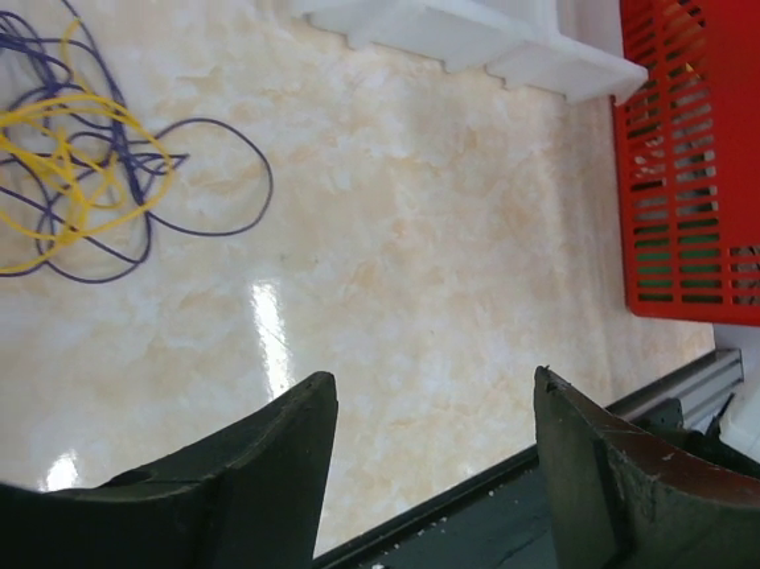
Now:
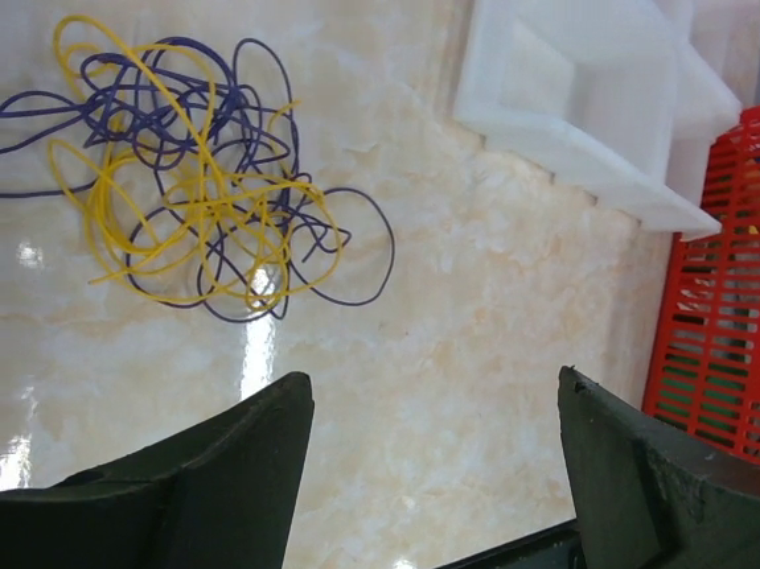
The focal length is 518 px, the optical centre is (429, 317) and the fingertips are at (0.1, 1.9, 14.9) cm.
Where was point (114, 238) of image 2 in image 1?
out of view
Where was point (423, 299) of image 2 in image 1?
[325, 222]
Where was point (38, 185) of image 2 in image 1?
out of view
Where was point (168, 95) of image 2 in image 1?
out of view
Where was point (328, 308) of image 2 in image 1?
[213, 251]
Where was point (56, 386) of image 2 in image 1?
out of view
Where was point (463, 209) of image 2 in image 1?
[345, 118]
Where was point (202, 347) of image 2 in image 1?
[70, 317]
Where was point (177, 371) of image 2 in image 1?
[49, 349]
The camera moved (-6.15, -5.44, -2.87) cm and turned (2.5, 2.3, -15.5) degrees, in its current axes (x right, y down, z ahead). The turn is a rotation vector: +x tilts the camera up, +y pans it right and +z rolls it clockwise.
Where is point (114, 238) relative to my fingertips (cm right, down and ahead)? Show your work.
Same point in image 1: out of view, so can't triangulate
Depth ≈ 23.8 cm
Right of the camera ≈ -14.7 cm
Down from the camera ≈ -3.7 cm
From the fingertips = (right, down, depth) - fingertips = (-14.7, -3.7, 23.8) - (0.1, 1.9, 14.9) = (-14.8, -5.6, 8.9) cm
Between the fingers? no
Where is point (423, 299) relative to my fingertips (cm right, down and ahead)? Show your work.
Same point in image 1: (325, 222)
Lens distortion: small
Corrected for the turn = (325, 222) rotated by (-2.5, -2.3, 15.5) degrees = (331, 217)
Parallax in x = 331 - 423 = -92 px
Pixels from centre = 331 - 429 = -98 px
Depth = (focal length * move right - pixels from centre * move ahead) / parallax = (518 * (-6.15) - (-98) * (-2.87)) / (-92) = (-3185.7 - 281.26) / (-92) = -3466.96 / (-92) = 37.7 cm
Right of the camera = (x - centre x) * depth / focal length = (423 - 429) * 37.7 / 518 = -0.4 cm
Down from the camera = (y - centre y) * depth / focal length = (299 - 317) * 37.7 / 518 = -1.3 cm
From the fingertips = (right, down, depth) - fingertips = (-0.4, -1.3, 37.7) - (0.1, 1.9, 14.9) = (-0.5, -3.2, 22.8) cm
Between the fingers? no
